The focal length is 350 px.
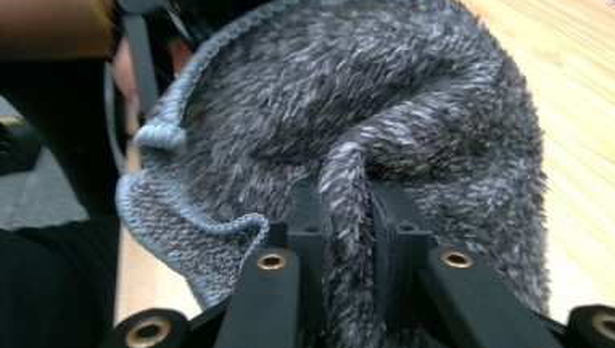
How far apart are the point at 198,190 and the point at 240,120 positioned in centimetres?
2.2

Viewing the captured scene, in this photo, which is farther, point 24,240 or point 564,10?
point 564,10

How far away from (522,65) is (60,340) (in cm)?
44.8

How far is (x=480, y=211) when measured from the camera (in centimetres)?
10.1

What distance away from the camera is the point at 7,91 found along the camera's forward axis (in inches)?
13.34

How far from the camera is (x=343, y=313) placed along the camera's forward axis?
80 mm

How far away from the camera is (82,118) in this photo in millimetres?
387

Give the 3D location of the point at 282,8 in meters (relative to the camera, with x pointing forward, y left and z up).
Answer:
(0.102, 0.007, 0.048)

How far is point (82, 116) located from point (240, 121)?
1.219 feet

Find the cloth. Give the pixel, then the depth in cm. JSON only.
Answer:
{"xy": [393, 107], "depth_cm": 9.5}

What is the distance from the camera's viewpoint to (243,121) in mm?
96

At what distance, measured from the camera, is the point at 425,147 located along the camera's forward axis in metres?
0.09

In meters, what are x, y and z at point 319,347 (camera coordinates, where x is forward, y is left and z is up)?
(0.079, -0.003, -0.039)

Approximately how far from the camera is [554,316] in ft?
0.60

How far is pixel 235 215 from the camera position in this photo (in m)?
0.10

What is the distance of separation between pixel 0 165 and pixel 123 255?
1.31 metres

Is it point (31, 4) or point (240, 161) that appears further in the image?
point (31, 4)

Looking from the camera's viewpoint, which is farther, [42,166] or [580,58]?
[42,166]
